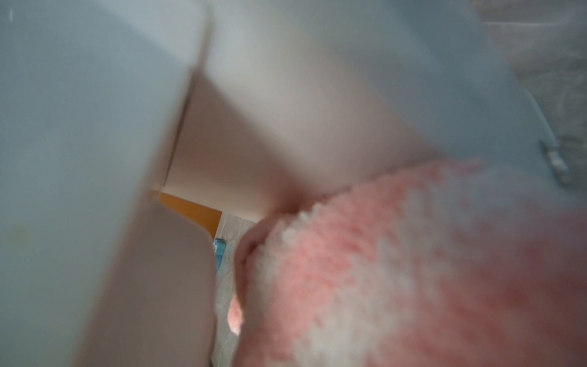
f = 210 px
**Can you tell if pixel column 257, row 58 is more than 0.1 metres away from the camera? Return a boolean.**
false

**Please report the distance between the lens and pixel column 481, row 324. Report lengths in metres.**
about 0.064 metres

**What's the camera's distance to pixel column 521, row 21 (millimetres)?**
about 131 millimetres

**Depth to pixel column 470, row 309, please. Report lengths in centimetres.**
about 6.6 centimetres

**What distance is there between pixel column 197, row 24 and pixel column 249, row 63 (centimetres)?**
about 1.4 centimetres

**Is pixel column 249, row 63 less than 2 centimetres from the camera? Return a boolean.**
false

